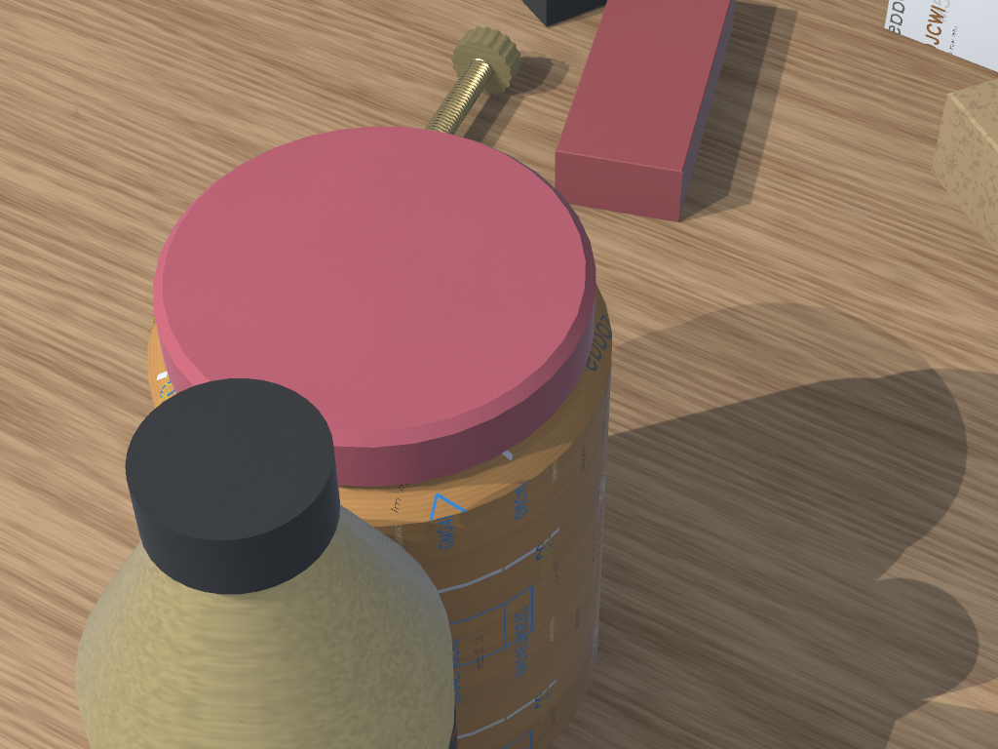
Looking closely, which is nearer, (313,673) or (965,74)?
(313,673)

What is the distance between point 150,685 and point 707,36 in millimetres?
332

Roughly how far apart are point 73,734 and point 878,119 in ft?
0.952

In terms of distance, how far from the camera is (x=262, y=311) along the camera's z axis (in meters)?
0.369

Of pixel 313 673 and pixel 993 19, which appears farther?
pixel 993 19

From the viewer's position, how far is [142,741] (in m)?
0.311

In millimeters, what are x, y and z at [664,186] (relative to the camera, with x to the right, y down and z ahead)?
(45, -51, 553)

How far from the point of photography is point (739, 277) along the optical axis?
1.797ft

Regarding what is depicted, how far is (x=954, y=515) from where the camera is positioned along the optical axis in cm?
49.4

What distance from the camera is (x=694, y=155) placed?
571mm

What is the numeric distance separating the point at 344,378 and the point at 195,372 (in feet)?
0.088

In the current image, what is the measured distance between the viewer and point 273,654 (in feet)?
0.985

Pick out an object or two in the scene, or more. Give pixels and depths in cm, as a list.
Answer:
- jar [425, 380]: 35.7 cm
- block [643, 105]: 56.5 cm

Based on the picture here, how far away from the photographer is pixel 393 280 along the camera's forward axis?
0.374 meters

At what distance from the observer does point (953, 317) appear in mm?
537

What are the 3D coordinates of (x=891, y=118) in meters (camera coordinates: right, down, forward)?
(0.114, -0.074, 0.589)

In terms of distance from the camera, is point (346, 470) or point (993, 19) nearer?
point (346, 470)

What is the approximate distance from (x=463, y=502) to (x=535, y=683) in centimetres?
7.2
